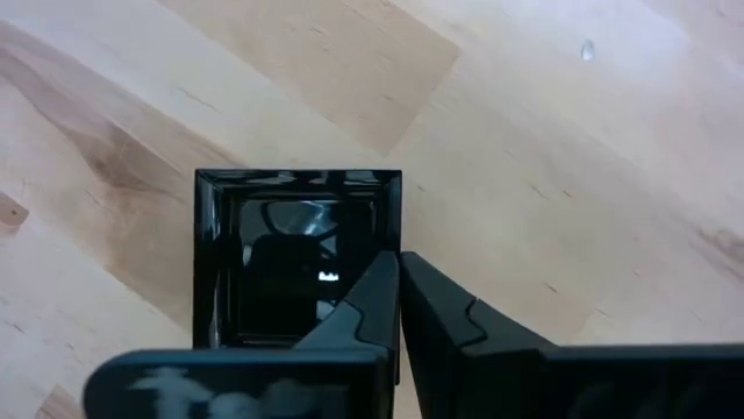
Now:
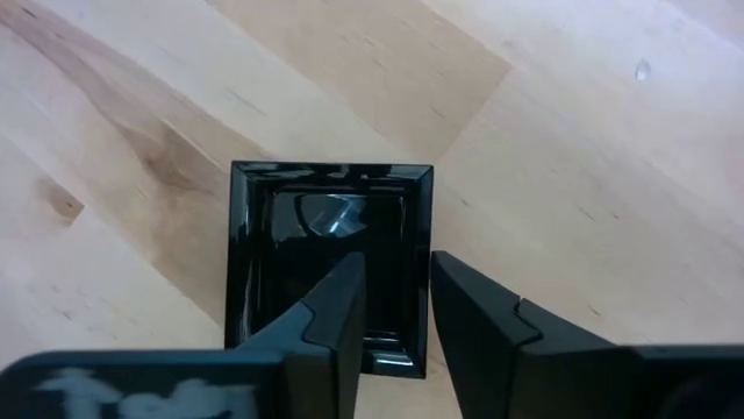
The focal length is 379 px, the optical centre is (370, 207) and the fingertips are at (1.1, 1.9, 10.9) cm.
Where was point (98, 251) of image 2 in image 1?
[48, 259]
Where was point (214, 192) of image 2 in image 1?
[168, 192]
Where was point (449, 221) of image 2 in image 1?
[410, 213]
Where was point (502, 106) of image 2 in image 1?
[454, 91]
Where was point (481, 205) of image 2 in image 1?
[438, 191]
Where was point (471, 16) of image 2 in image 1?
[418, 1]
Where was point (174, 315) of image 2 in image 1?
[135, 321]
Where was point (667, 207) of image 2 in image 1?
[616, 184]
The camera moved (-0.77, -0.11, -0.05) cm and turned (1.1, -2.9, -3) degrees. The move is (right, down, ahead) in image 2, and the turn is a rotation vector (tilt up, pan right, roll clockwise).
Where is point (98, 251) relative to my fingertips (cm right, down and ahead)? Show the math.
In image 1: (48, 259)
Lens distortion: small
With the camera's turn undone = (48, 259) rotated by (-1.1, 2.9, 3) degrees = (77, 248)
Parallax in x = 77 - 98 = -21 px
Pixels from centre = 77 - 370 = -293 px
Depth = (focal length * move right - pixels from centre * move ahead) / parallax = (379 * (-0.77) - (-293) * (-0.05)) / (-21) = (-291.83 - 14.65) / (-21) = -306.48 / (-21) = 14.6 cm
Right of the camera ~ -10.6 cm
Down from the camera ~ 1.8 cm
From the fingertips = (right, down, depth) - fingertips = (-10.6, 1.8, 14.6) - (1.1, 1.9, 10.9) = (-11.7, -0.1, 3.7) cm
Would closing now pinch that exact spot? no
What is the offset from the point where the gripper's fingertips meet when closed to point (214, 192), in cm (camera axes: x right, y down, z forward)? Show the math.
In image 1: (168, 192)
Lens distortion: small
With the camera's turn undone = (168, 192) rotated by (-1.1, 2.9, 3) degrees = (193, 190)
Parallax in x = 193 - 214 = -21 px
Pixels from centre = 193 - 370 = -177 px
Depth = (focal length * move right - pixels from centre * move ahead) / parallax = (379 * (-0.77) - (-177) * (-0.05)) / (-21) = (-291.83 - 8.85) / (-21) = -300.68 / (-21) = 14.3 cm
Right of the camera = (x - centre x) * depth / focal length = (214 - 370) * 14.3 / 379 = -5.9 cm
Down from the camera = (y - centre y) * depth / focal length = (192 - 207) * 14.3 / 379 = -0.6 cm
From the fingertips = (right, down, depth) - fingertips = (-5.9, -0.6, 14.3) - (1.1, 1.9, 10.9) = (-7.0, -2.5, 3.4) cm
Would closing now pinch that exact spot? no
